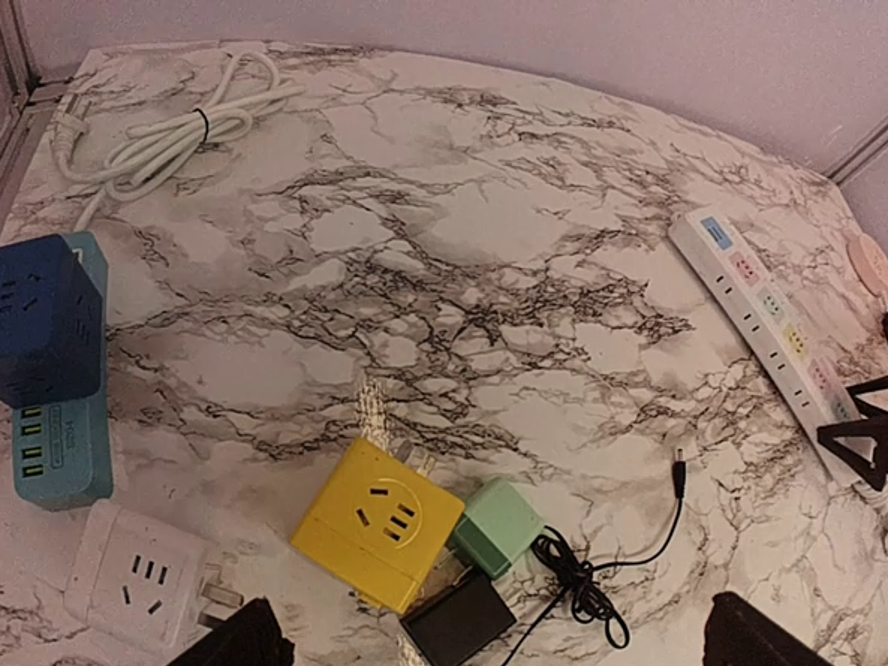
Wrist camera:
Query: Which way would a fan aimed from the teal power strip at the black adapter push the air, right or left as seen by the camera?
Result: right
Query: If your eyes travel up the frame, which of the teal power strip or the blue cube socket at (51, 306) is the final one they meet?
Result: the blue cube socket
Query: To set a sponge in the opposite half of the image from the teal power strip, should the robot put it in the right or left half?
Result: right
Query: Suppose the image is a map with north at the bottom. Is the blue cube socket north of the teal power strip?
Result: no
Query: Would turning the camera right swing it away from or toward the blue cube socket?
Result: away from
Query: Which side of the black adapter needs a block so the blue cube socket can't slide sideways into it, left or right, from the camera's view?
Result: left
